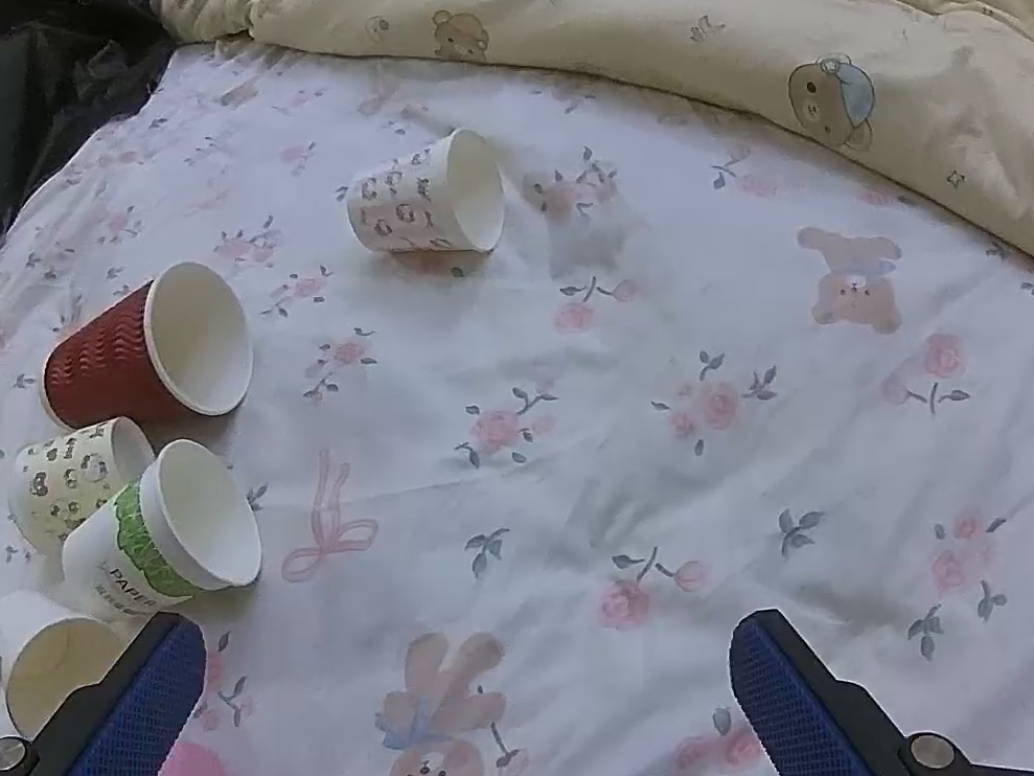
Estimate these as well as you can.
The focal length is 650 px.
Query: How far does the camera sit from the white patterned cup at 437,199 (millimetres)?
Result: Around 319 millimetres.
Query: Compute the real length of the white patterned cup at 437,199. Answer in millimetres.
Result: Somewhere around 89 millimetres.
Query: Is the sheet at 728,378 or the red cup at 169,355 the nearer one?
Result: Closer: the sheet
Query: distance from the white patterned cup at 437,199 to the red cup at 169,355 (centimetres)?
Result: approx 16.4 centimetres
